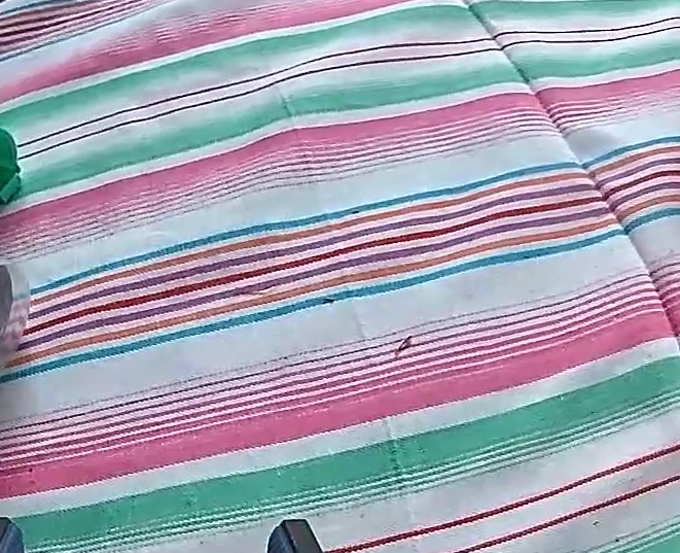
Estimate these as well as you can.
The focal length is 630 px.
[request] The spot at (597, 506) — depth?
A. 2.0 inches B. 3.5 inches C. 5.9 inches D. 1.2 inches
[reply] C
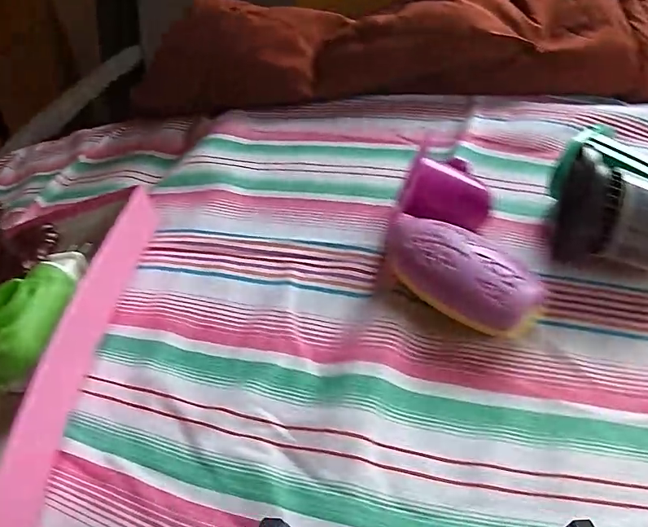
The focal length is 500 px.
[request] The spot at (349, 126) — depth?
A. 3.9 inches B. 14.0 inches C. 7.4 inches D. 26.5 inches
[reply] B
